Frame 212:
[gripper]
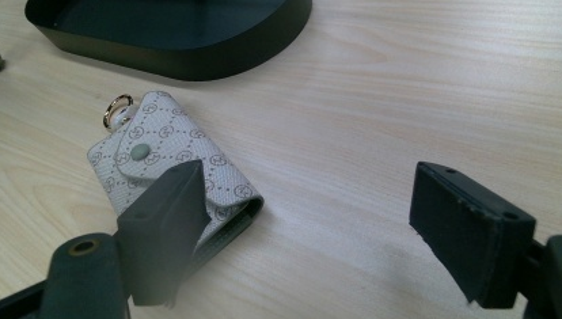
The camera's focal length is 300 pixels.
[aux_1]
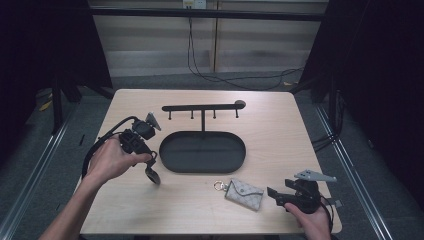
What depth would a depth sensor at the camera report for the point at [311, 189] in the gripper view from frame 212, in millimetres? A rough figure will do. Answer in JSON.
{"value_mm": 157}

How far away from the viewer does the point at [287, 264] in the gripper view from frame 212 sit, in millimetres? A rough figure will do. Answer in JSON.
{"value_mm": 141}

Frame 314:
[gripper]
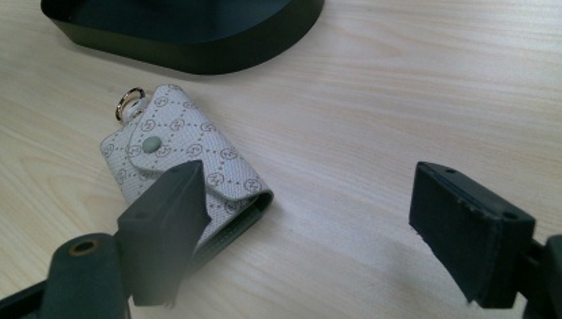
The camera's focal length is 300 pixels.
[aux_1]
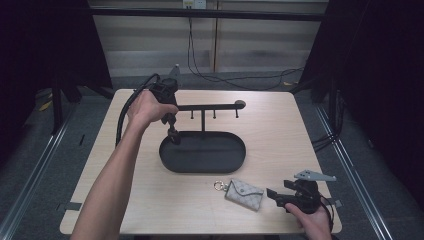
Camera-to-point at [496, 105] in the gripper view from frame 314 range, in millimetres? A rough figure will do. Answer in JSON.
{"value_mm": 155}

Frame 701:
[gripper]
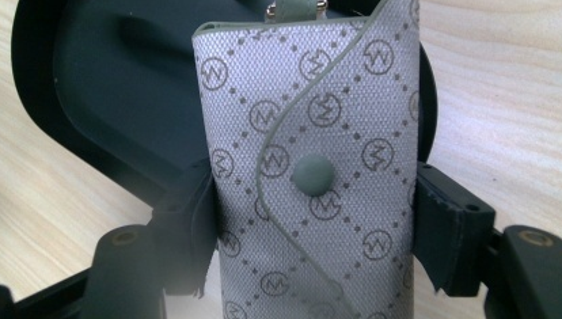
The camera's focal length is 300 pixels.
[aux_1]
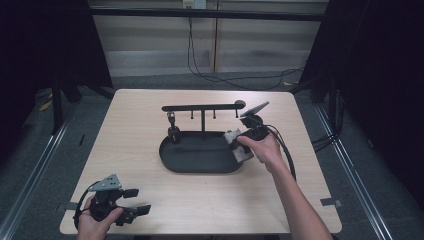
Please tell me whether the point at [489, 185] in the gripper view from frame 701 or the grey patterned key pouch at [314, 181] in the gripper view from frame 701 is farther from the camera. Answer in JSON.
{"value": "point at [489, 185] in the gripper view from frame 701"}

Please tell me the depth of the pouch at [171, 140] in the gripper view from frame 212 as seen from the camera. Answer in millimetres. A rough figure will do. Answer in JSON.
{"value_mm": 161}

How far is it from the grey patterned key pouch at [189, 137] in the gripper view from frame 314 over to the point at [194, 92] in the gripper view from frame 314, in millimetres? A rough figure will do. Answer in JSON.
{"value_mm": 67}

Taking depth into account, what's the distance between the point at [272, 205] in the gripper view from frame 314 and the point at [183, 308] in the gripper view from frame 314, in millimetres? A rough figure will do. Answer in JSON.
{"value_mm": 65}

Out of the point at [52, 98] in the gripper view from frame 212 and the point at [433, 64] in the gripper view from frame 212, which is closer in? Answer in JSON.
{"value": "point at [433, 64] in the gripper view from frame 212"}

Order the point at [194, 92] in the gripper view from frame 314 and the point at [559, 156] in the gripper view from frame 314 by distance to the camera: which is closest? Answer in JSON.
{"value": "point at [559, 156] in the gripper view from frame 314"}

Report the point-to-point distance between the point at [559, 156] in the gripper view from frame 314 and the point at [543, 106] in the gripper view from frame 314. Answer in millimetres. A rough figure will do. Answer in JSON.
{"value_mm": 29}

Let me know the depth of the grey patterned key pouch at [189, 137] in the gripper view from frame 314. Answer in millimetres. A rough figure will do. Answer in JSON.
{"value_mm": 159}

